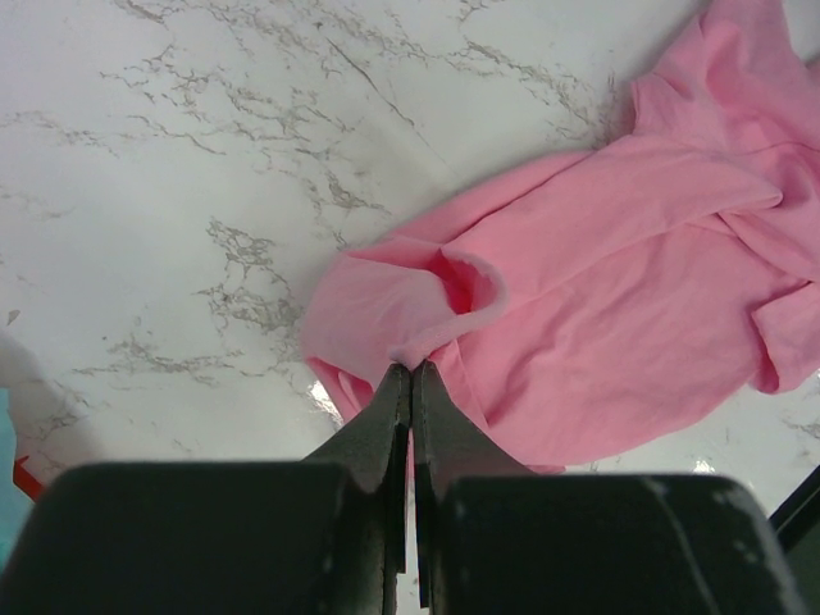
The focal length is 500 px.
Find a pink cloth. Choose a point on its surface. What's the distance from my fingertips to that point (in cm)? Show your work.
Where the fingertips would meet: at (411, 372), depth ~ 14.9 cm
Pink cloth: at (591, 297), depth ~ 38.2 cm
Forward = object depth - fingertip depth = 38.2 - 14.9 = 23.3 cm
Right of the fingertips ~ 13.4 cm
Down from the fingertips ~ -2.7 cm
Distance = sqrt(forward**2 + right**2 + down**2) = sqrt(23.3**2 + 13.4**2 + (-2.7)**2) = 27.0 cm
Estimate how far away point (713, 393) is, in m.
0.39
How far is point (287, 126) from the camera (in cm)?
35.7
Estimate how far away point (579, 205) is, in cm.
35.8
